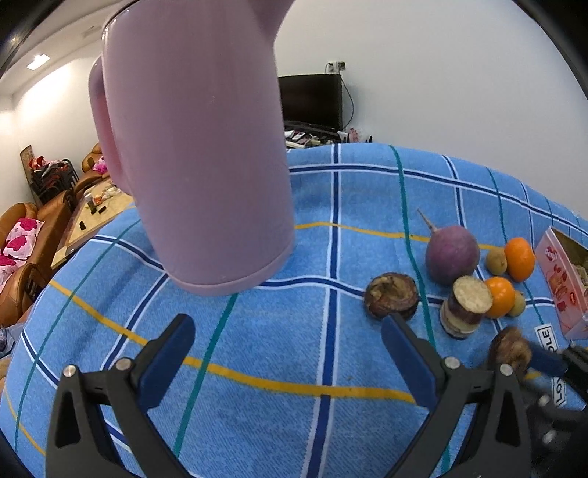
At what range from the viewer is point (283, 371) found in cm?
12.2

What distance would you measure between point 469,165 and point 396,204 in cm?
15.0

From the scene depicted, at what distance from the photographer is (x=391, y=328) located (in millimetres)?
96

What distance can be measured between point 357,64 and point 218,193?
1.703 m

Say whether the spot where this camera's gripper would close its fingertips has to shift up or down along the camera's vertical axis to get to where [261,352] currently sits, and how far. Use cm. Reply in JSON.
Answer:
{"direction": "down", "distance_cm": 3.1}

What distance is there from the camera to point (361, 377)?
112 mm

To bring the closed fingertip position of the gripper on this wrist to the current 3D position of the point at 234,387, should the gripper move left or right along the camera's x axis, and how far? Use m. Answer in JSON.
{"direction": "left", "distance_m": 0.032}

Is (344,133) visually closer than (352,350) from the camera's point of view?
No

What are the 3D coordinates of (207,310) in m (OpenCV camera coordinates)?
(-0.063, 0.046, 0.164)

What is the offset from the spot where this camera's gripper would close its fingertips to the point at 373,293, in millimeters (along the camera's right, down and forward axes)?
(59, -7, 12)

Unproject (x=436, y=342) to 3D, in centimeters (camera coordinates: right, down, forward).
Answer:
(10.5, 6.4, 12.5)

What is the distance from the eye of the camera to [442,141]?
99.8 centimetres

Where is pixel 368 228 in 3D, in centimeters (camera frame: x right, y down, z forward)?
(8.3, -2.4, 22.1)

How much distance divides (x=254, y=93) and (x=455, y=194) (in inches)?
9.80

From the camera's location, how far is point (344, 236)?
8.22 inches

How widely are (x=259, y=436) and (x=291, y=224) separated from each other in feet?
0.544

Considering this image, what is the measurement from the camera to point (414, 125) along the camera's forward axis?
1.091 meters

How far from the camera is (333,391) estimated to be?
4.24 inches

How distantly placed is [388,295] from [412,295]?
19 millimetres

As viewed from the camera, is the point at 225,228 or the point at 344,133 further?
the point at 344,133

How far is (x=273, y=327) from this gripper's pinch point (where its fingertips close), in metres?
0.027

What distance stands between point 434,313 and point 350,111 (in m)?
1.718

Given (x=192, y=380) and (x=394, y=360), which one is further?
(x=192, y=380)

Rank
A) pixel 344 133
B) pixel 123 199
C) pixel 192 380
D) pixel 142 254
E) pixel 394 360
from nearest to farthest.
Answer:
1. pixel 394 360
2. pixel 192 380
3. pixel 142 254
4. pixel 123 199
5. pixel 344 133

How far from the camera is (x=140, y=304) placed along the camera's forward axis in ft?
0.532

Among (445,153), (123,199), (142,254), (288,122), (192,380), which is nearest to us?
(192,380)

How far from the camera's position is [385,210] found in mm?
225
